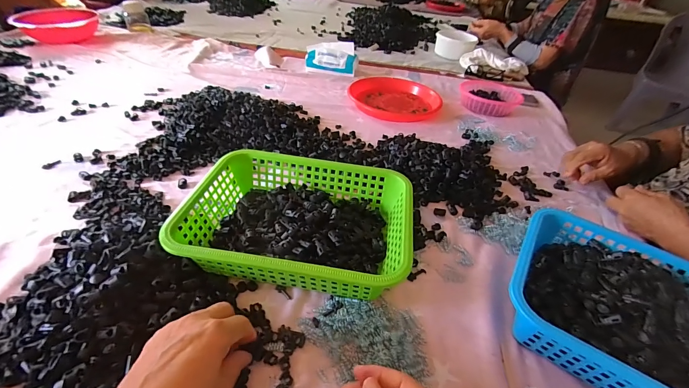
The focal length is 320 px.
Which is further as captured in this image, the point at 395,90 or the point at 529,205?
the point at 395,90

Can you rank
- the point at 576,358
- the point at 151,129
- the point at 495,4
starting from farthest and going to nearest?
1. the point at 495,4
2. the point at 151,129
3. the point at 576,358

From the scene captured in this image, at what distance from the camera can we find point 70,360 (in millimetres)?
301

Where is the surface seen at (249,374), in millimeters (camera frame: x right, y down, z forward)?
(-101, 190, 336)

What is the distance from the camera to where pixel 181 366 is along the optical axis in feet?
0.766

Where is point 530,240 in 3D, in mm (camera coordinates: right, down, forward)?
(237, 59, 406)

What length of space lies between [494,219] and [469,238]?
0.072 metres

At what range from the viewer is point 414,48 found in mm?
1321

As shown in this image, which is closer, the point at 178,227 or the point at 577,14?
the point at 178,227

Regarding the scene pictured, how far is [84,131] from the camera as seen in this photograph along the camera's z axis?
0.670m

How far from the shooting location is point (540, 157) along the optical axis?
2.413 feet

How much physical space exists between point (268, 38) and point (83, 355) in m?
1.231

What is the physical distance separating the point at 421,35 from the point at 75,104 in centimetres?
134.0

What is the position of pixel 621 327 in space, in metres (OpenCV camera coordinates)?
(0.304, 0.146, 0.349)

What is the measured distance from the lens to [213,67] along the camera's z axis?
0.976 m

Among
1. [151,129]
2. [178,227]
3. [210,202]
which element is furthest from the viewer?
[151,129]

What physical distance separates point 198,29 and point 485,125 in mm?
1177

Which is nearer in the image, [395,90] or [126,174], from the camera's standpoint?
[126,174]

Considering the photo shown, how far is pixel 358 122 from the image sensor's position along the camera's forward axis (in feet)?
2.564

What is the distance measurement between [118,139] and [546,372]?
32.16 inches

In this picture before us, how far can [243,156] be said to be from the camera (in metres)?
0.507

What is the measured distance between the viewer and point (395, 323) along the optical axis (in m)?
0.380

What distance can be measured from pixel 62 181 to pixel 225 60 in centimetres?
65.8
